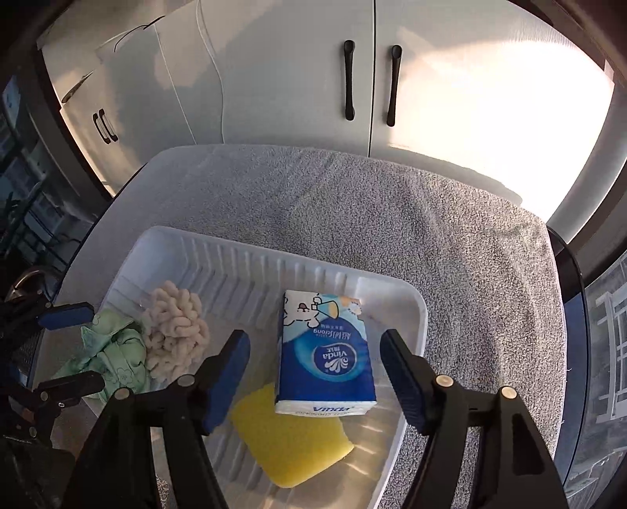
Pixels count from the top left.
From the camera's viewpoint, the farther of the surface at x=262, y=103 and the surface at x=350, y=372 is the surface at x=262, y=103.
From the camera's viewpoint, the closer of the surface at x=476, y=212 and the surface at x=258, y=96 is the surface at x=476, y=212.
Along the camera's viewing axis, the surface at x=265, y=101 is 32.4 cm out.
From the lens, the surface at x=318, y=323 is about 13.7 cm away.
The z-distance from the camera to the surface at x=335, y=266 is 17.1 cm.
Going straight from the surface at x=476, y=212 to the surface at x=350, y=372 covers 23.7 cm.
